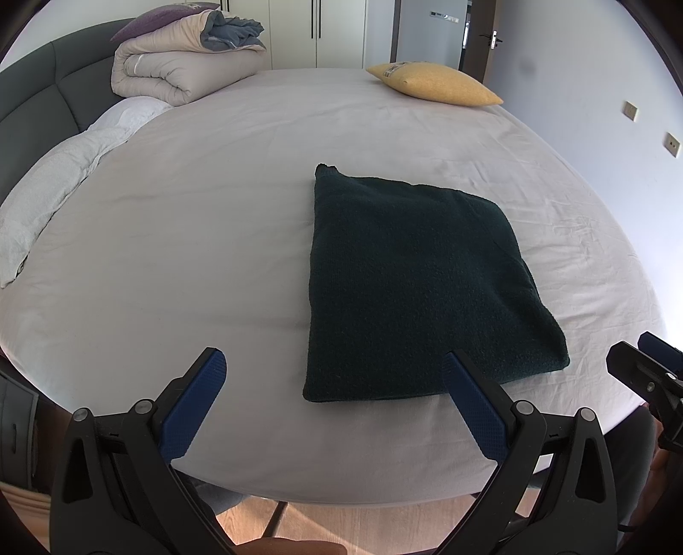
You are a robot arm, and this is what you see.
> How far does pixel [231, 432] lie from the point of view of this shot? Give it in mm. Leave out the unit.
155
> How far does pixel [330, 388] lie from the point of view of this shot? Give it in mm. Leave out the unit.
166
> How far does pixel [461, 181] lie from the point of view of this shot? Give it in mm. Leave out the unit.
366
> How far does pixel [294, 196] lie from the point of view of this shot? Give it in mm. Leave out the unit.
324
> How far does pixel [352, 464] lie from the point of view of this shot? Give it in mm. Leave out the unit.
146
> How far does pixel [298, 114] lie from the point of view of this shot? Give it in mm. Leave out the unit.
547
